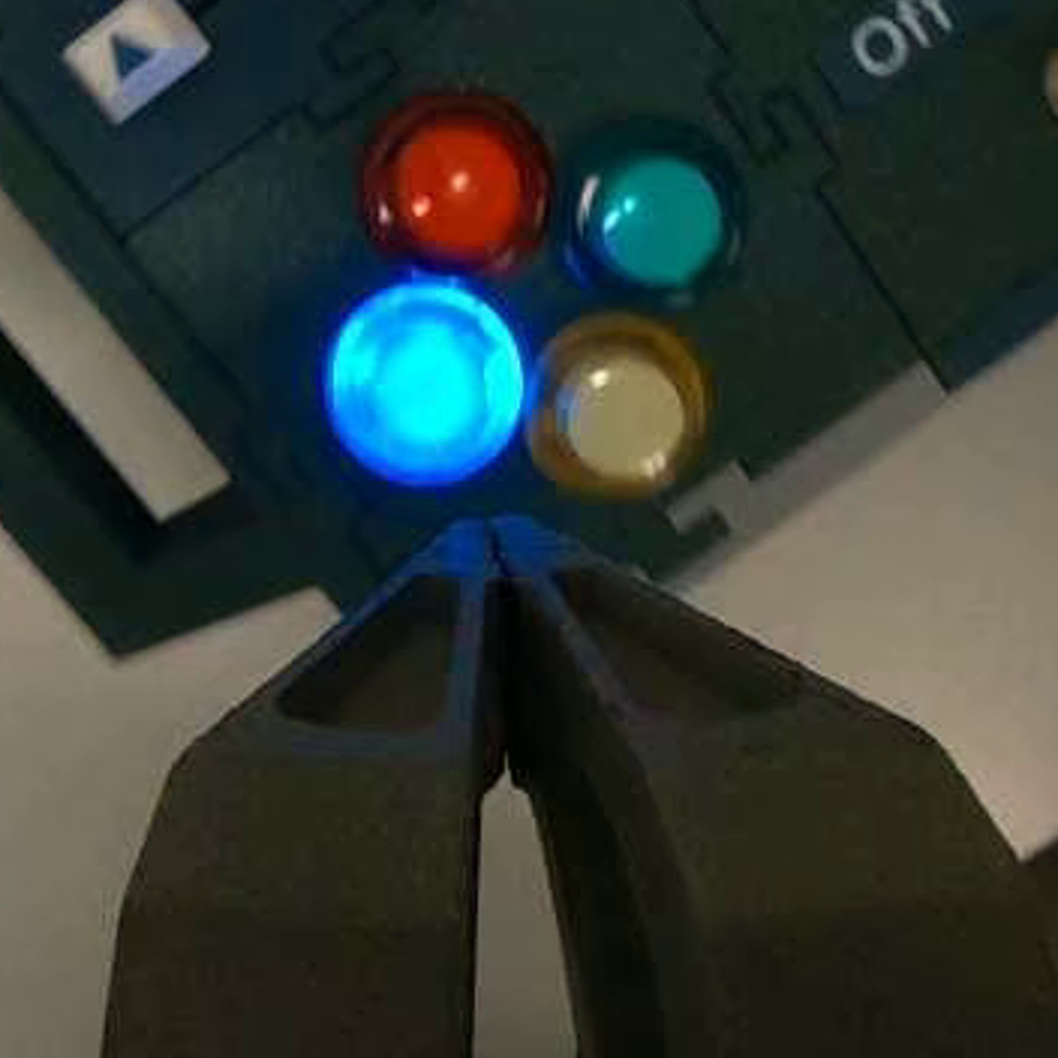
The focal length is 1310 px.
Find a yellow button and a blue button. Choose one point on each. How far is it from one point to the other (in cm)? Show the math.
Yellow button: at (617, 404), depth: about 21.7 cm
Blue button: at (425, 383), depth: about 21.4 cm
Gap in the image plane: about 3.2 cm
Depth gap = 21.7 - 21.4 = 0.3 cm
Straight-line distance = sqrt(gap in the image plane^2 + depth gap^2) = sqrt(3.2^2 + 0.3^2) = 3.2 cm
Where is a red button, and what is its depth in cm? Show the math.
Location: (458, 190)
Edge pixels: (364, 167), (551, 194)
Span in the image = sqrt((551 - 364)^2 + (194 - 167)^2) = 189 px
Physical span: about 3.1 cm
Depth = focal length * physical span / span in the image = 1310 * 3.1 / 189 = 21.5 cm
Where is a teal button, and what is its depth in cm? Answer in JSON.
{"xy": [656, 217], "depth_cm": 21.1}
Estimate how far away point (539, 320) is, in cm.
22.2
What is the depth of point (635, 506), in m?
0.23
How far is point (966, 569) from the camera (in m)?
0.33
